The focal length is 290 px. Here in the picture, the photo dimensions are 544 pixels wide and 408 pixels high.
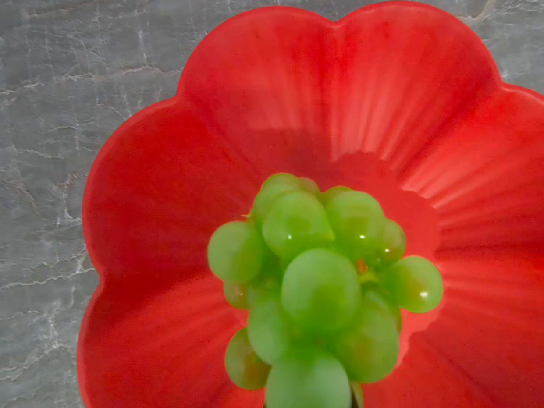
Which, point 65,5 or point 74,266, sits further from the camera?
point 65,5

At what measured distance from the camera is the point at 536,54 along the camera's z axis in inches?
7.27

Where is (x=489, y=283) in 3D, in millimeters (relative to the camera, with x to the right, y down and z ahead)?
(124, 42, 155)

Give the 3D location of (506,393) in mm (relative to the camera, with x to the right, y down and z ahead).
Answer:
(117, 88, 134)

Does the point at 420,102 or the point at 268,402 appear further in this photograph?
the point at 420,102

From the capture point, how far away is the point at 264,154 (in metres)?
0.187

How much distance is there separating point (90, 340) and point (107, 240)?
43 mm

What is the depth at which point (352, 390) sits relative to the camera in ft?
0.224

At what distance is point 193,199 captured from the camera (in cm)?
17.7

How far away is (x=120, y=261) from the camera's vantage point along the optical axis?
5.94 inches

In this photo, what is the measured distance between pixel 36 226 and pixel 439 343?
26.2cm

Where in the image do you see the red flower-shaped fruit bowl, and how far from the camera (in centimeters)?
[491, 224], 15.5 centimeters

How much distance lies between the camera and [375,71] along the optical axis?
162 millimetres

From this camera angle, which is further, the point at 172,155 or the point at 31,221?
the point at 31,221

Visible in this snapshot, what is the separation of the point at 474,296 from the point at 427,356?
4.3cm

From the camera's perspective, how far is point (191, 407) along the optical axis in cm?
15.1

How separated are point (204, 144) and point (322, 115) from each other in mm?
71

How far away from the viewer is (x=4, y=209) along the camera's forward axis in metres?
0.213
